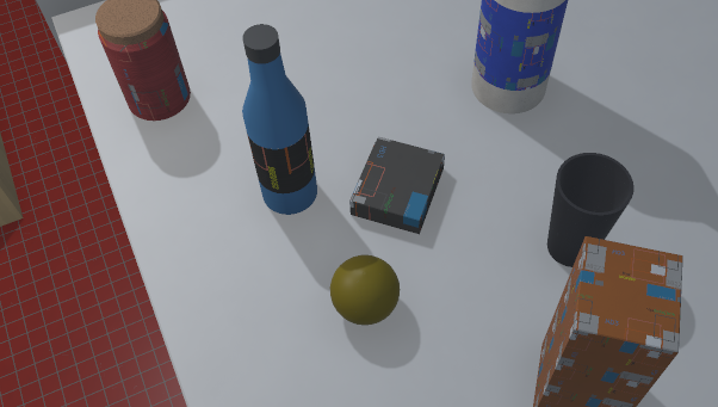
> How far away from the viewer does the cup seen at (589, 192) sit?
76.7 centimeters.
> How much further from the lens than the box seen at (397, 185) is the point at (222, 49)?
15.6 centimeters farther.
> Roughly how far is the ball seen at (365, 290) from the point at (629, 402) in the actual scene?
It's about 24.3 centimeters.
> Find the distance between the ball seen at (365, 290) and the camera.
71.5 centimeters or so.
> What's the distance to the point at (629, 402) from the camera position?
Somewhere near 61.6 centimeters.
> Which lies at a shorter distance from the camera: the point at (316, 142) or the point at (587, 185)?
Pretty sure it's the point at (587, 185).
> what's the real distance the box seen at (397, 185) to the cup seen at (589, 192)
Best guess: 19.4 centimeters.
